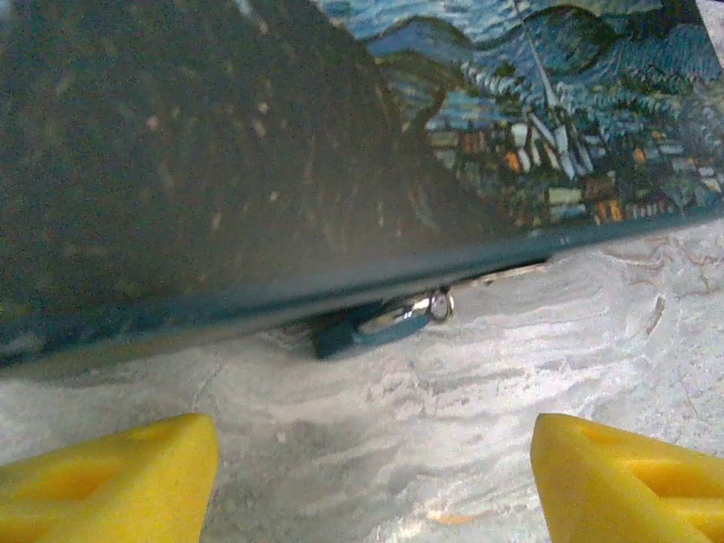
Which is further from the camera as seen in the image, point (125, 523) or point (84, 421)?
point (84, 421)

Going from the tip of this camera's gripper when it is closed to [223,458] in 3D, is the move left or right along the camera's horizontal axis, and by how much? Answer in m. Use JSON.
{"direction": "left", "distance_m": 0.036}

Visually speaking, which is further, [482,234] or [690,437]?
[690,437]

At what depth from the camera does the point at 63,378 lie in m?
0.096

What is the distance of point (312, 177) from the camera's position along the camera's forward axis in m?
0.051

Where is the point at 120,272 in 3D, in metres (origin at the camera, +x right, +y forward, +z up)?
(-0.021, 0.037, 0.000)

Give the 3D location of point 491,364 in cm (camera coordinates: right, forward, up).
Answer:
(4.2, 15.1, -3.2)

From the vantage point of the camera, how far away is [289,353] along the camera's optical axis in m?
0.121

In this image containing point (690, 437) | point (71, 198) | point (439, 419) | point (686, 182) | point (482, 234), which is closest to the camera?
point (71, 198)

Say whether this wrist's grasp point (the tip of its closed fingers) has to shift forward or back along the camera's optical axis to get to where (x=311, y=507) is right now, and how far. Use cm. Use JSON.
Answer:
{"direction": "forward", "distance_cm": 2.1}

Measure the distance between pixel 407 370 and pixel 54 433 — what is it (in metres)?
0.090

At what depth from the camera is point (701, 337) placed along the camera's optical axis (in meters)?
0.214

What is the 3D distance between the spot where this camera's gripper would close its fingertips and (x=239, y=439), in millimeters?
38

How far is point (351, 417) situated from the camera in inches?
4.89

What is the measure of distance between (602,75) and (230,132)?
7.6 centimetres

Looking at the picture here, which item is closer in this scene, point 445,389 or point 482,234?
point 482,234

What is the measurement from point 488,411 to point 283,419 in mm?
69

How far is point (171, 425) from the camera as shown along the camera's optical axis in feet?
0.272

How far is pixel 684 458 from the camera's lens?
69 mm

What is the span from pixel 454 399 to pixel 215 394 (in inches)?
2.88

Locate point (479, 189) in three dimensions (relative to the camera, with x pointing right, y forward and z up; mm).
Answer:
(16, 63, 12)

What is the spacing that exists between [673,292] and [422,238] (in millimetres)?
210

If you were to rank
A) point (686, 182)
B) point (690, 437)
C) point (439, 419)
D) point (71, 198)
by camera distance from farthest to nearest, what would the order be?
point (690, 437), point (439, 419), point (686, 182), point (71, 198)

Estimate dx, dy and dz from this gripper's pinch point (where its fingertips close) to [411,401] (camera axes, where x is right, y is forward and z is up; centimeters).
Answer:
(1.2, 4.1, -0.4)

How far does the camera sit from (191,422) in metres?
0.084

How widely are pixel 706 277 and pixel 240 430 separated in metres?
0.242

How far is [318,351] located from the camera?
4.82 inches
